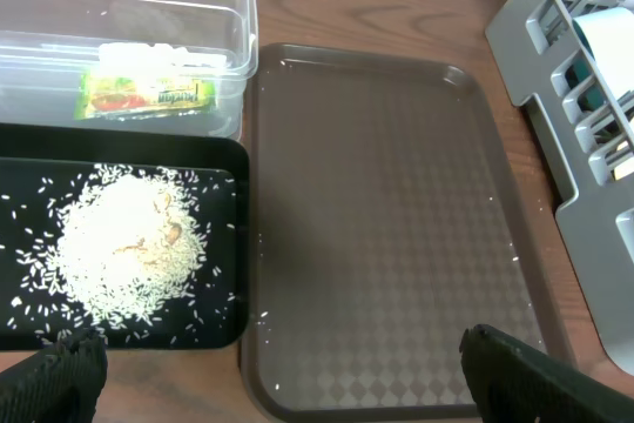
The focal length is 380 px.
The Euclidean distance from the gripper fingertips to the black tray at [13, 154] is 0.368 metres.
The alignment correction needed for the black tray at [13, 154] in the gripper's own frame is 0.250 metres left and 0.034 metres down.
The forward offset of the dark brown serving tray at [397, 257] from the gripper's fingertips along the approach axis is 0.244 metres.
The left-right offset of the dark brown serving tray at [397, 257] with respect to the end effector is 0.113 metres right.
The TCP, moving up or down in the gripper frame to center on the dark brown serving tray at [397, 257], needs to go 0.131 metres down.
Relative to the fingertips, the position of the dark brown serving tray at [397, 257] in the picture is higher.
